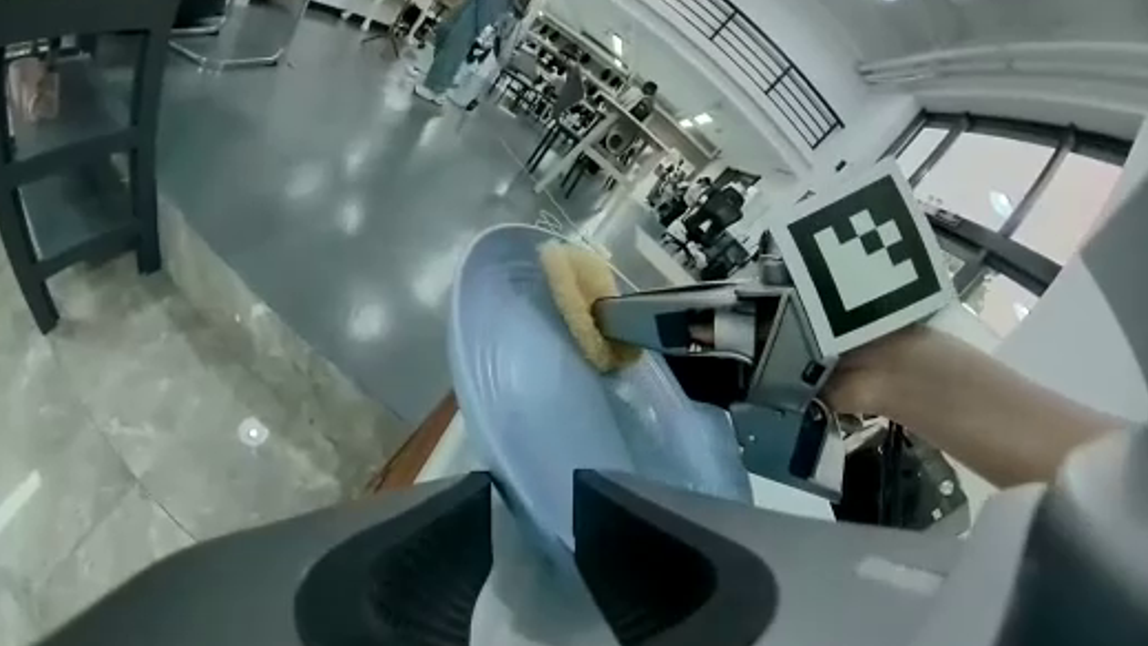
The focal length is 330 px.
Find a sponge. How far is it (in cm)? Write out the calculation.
Pixel: (578, 297)
Endpoints: (568, 242), (614, 369)
Apparent span = √((614 − 568)² + (369 − 242)²) = 135 px
Actual span ≈ 8.9 cm
Depth = focal length × actual span / apparent span = 330 × 8.9 / 135 = 21.8 cm
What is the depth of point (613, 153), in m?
2.039
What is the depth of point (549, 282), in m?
0.211
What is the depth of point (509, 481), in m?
0.105
